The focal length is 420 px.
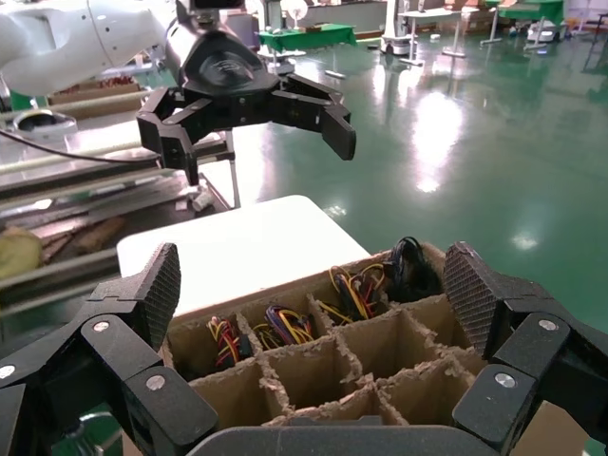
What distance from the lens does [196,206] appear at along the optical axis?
1.85 metres

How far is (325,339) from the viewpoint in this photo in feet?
1.58

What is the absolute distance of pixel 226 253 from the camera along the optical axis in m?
1.04

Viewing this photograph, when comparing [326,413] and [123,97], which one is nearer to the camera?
[326,413]

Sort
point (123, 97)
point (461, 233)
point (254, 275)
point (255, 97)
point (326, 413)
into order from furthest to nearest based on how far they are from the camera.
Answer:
point (461, 233) → point (123, 97) → point (254, 275) → point (326, 413) → point (255, 97)

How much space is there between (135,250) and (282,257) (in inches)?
15.66

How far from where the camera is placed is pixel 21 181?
1.25m

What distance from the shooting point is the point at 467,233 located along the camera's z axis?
2539 millimetres

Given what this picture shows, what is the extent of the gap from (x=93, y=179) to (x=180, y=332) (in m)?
1.07

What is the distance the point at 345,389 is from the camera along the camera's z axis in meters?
0.47

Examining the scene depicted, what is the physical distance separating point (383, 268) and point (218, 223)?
71.6 cm

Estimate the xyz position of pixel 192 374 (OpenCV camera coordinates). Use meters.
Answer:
(-0.139, 0.182, 0.503)

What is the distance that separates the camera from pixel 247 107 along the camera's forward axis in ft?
1.07

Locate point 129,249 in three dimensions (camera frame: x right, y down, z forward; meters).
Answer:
(-0.464, 0.057, 1.076)

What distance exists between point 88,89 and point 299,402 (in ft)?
6.32

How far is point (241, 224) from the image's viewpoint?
1165 mm

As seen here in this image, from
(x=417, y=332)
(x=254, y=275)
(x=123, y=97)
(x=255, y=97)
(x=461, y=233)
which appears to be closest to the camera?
(x=255, y=97)

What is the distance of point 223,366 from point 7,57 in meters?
0.46

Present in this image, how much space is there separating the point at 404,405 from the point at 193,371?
0.828 ft

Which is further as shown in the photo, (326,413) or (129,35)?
(129,35)

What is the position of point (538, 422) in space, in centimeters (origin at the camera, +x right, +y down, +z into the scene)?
(21.3, 17.7, 38.3)

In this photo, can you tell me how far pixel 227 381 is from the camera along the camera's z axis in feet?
1.45

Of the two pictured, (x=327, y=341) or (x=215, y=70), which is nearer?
(x=215, y=70)
